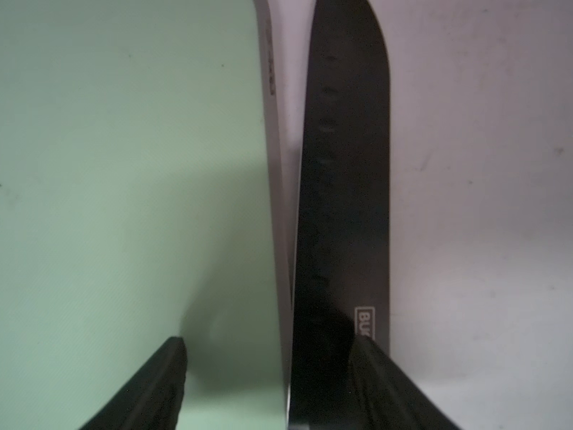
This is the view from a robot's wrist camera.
> Depth reading at the surface at (x=332, y=123) in m? No need to be exact.
0.10 m.
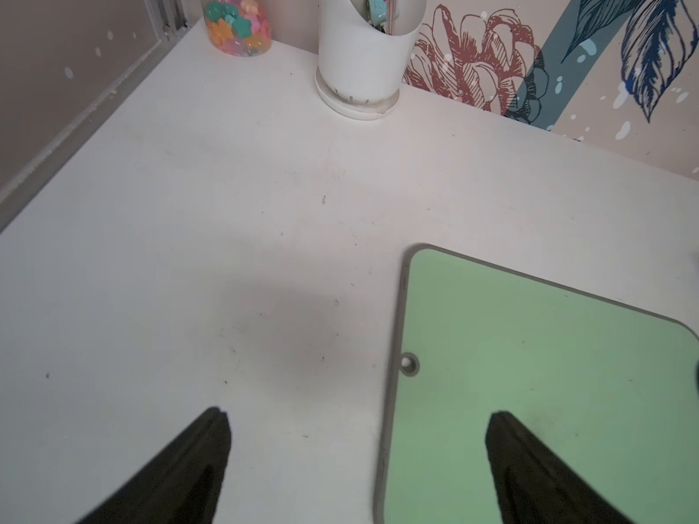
> Depth reading at the surface at (x=157, y=36) in m? No need to be exact.
0.43 m.
